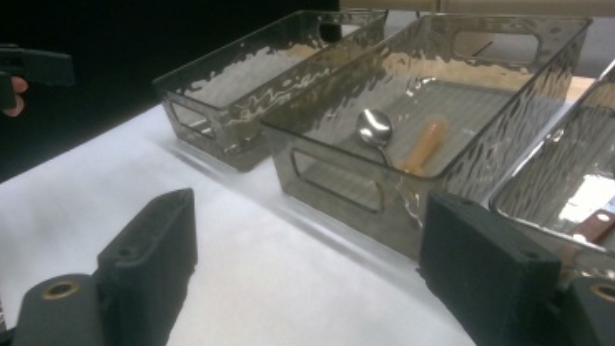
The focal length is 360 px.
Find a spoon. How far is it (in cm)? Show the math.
Position in the image: (374, 125)
Opposite edges: (363, 138), (389, 138)
Size in the image = 389 − 363 = 26 px
Real size ≈ 2.6 cm
Distance = focal length × real size ÷ size in the image = 360 × 2.6 ÷ 26 = 36.0 cm
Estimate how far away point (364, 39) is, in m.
0.43
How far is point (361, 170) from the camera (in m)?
0.23
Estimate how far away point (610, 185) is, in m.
0.26
